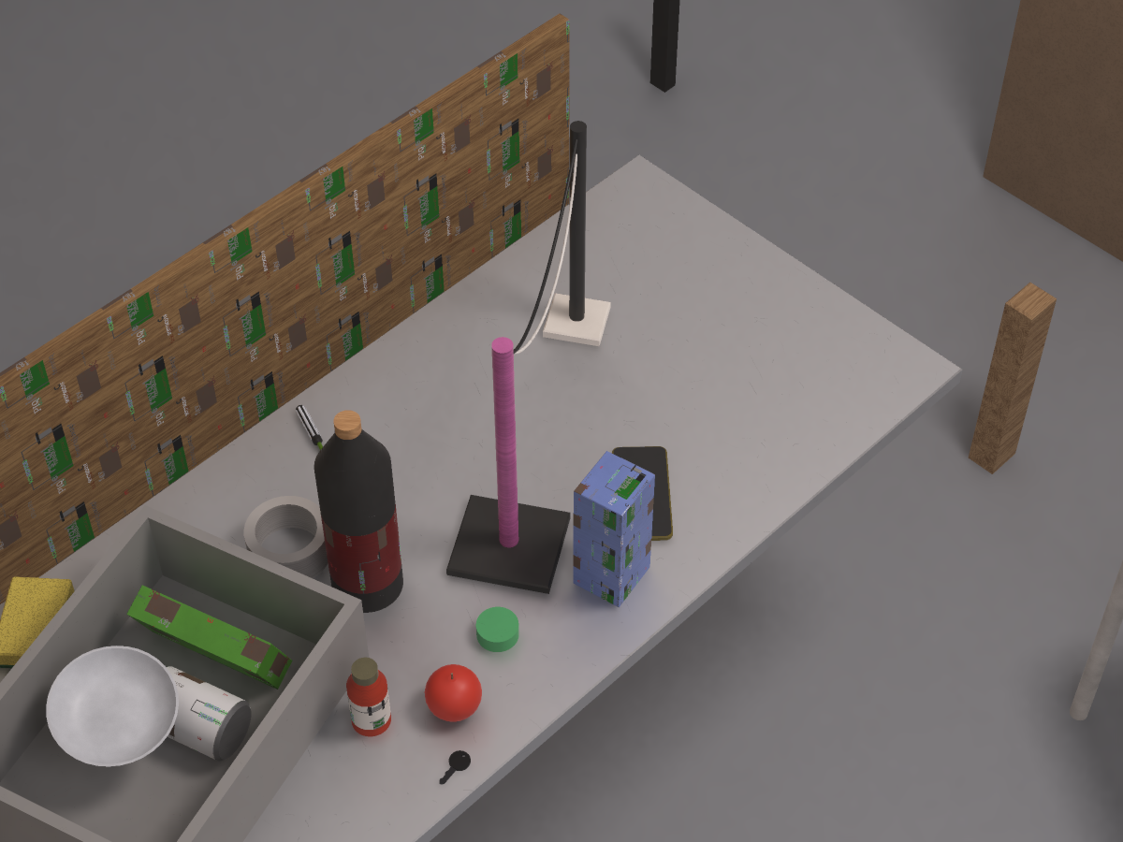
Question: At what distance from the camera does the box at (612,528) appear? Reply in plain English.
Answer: The depth is 2.39 meters.

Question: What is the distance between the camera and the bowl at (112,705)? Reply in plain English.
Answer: I'd say 2.33 meters.

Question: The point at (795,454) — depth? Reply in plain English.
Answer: 2.65 meters or so.

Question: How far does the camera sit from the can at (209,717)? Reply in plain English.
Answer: It's roughly 2.31 meters from the lens.

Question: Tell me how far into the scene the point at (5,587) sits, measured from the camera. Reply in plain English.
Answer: 2.75 meters, roughly.

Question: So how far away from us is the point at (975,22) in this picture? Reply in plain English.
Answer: Approximately 4.29 meters.

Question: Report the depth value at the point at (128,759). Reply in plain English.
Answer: The point at (128,759) sits about 2.28 meters away.

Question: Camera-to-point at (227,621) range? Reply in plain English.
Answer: 2.48 meters, roughly.

